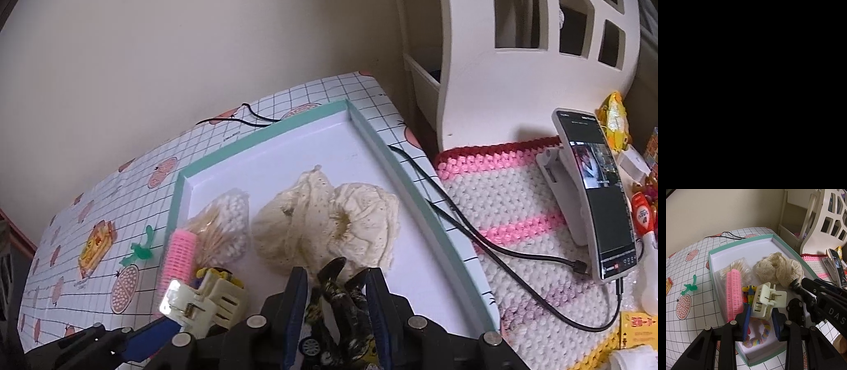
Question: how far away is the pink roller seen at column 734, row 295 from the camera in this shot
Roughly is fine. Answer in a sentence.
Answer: The pink roller seen at column 734, row 295 lies at roughly 12 cm from the camera.

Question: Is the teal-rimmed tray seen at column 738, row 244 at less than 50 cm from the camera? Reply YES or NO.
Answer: YES

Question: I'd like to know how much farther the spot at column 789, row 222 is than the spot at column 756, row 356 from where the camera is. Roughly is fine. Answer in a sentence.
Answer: The difference in camera distance, the spot at column 789, row 222 minus the spot at column 756, row 356, is 31 cm.

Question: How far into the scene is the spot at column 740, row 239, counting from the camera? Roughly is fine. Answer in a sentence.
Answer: The scene depth at the spot at column 740, row 239 is 30 cm.

